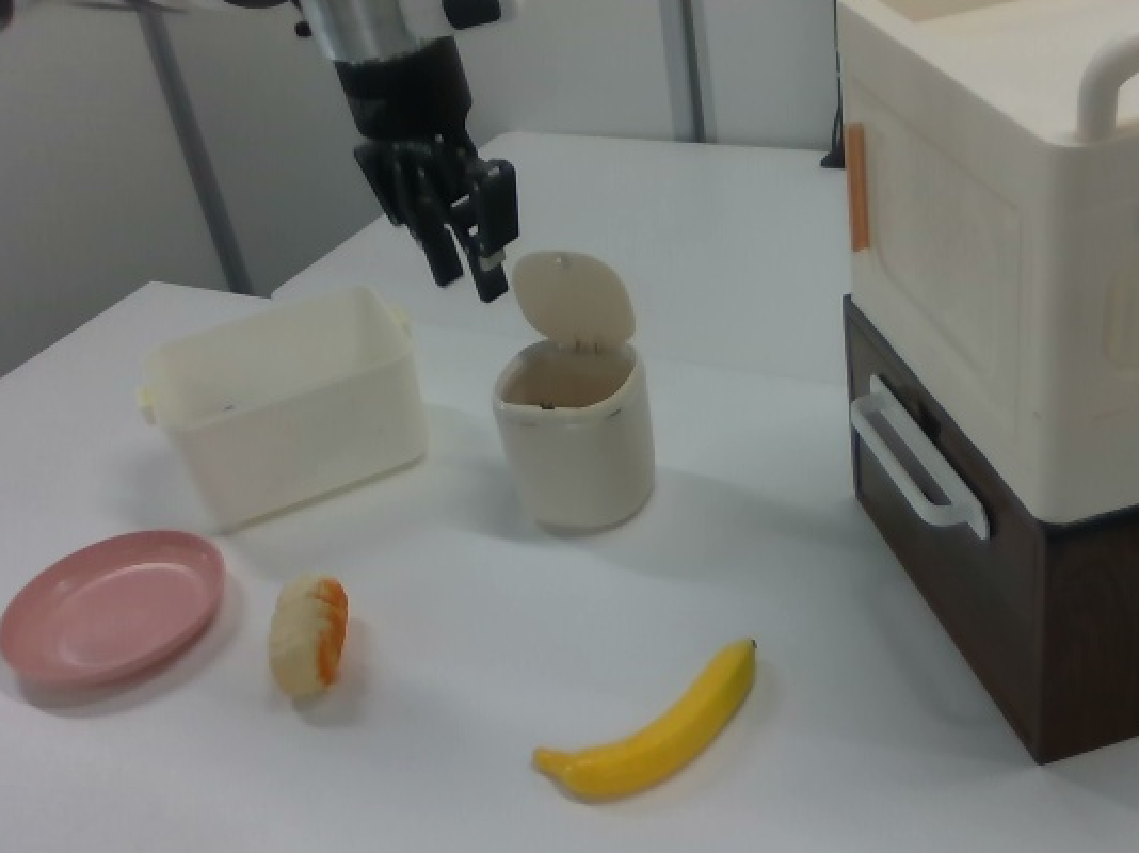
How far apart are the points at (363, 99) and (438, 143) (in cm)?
5.2
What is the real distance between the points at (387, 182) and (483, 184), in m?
0.118
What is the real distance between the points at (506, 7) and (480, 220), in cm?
13.2
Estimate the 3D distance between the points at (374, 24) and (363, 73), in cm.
4.0
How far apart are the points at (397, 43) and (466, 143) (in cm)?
8.0
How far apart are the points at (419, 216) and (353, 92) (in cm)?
10.8
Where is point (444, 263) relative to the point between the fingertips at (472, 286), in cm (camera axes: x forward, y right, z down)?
0.6, -2.0, -1.7
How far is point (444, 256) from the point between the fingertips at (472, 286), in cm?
3.0
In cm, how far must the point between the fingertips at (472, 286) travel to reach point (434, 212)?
5.7
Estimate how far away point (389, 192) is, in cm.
88.3
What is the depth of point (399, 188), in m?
0.855
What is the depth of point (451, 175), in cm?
81.6
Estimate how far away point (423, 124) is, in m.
0.792
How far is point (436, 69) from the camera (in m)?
0.782
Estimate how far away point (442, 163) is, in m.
0.814
